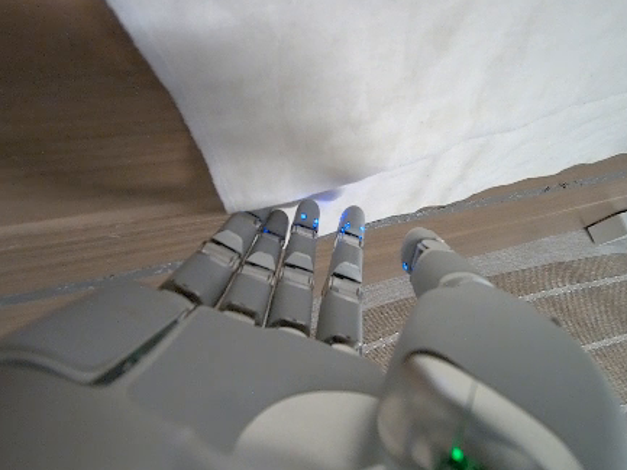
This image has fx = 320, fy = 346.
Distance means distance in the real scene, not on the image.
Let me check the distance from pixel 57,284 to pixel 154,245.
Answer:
approximately 6 cm
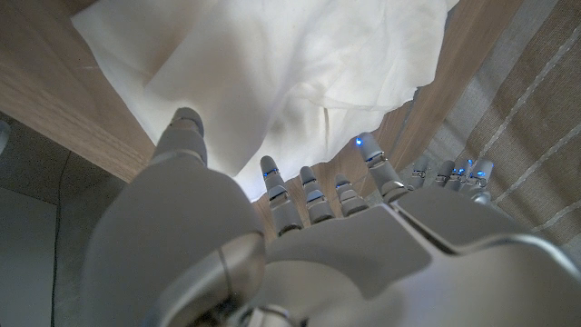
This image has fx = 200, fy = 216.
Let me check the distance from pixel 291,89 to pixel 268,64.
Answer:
approximately 5 cm
